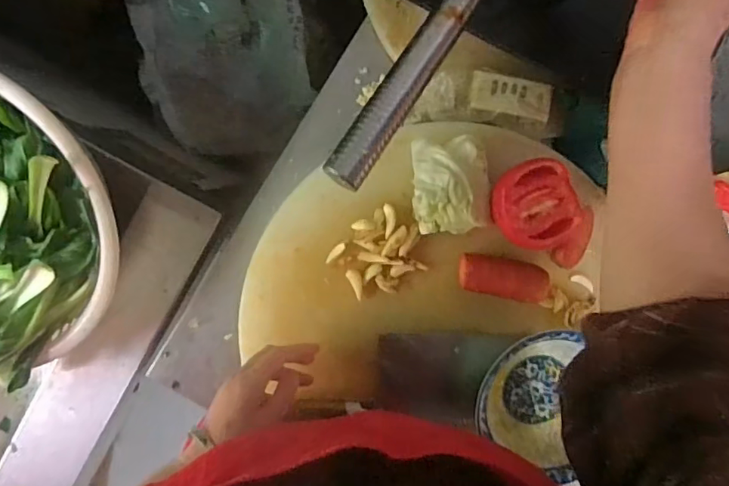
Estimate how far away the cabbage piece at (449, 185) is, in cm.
47.8
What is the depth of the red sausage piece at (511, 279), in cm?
50.0
